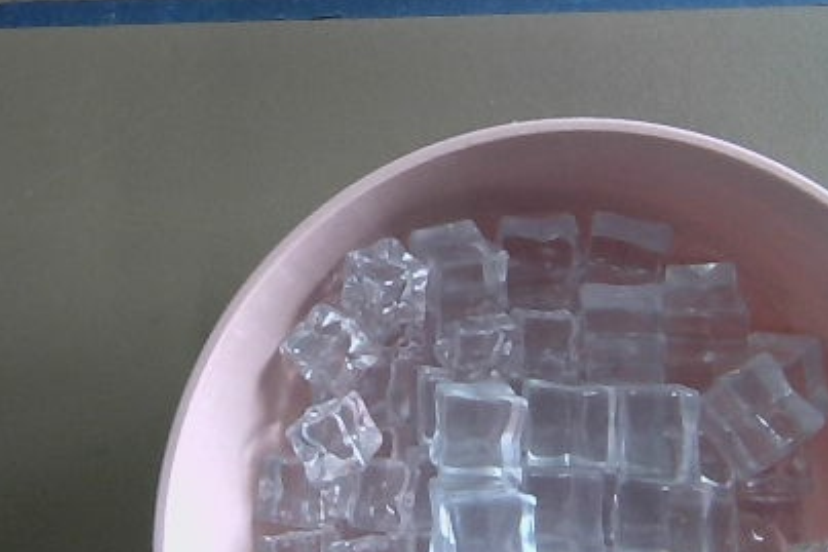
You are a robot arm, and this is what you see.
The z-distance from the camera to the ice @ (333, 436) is 27.0 centimeters.
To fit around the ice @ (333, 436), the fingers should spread 2.3 centimeters.
